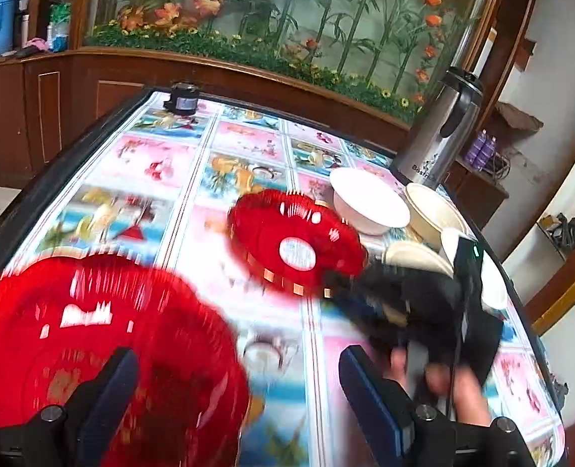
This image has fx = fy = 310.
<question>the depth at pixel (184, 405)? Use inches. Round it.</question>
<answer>7 inches</answer>
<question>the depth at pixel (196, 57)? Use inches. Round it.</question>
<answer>44 inches</answer>
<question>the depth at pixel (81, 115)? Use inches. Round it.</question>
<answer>46 inches</answer>
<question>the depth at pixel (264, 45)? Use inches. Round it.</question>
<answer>47 inches</answer>
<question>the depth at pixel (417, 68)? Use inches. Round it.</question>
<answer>51 inches</answer>
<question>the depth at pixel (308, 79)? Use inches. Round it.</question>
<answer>50 inches</answer>
